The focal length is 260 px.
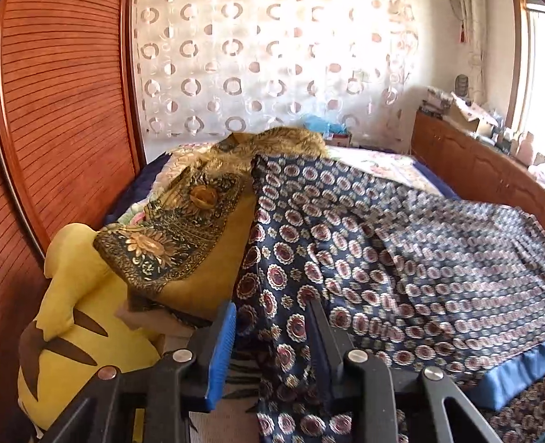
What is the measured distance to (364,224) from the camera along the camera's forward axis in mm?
223

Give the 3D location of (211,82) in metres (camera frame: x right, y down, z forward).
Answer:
(-0.423, -0.983, 1.587)

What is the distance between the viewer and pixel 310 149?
0.974 feet

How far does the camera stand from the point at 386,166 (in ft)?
3.852

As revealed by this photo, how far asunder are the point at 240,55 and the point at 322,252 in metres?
1.782

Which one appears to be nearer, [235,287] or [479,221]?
[235,287]

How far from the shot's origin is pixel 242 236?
0.643ft

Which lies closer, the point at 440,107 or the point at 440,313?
the point at 440,313

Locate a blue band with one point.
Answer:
(521, 372)

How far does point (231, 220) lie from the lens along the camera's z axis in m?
0.220

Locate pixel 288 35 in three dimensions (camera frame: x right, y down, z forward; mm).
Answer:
(113, -1290, 1431)

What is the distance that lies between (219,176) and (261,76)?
1662 mm

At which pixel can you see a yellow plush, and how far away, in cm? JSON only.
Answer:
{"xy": [69, 311], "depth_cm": 23.1}

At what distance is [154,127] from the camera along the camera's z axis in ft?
5.610

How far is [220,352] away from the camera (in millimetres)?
78

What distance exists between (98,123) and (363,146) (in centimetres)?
183.8

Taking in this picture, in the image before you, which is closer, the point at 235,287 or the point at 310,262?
the point at 235,287

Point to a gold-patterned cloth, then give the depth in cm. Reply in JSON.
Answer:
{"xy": [177, 232], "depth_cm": 19.8}

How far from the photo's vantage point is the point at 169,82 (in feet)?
5.030

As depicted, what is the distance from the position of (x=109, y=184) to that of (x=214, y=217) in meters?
0.759

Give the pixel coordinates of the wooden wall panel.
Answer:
[48, 104]
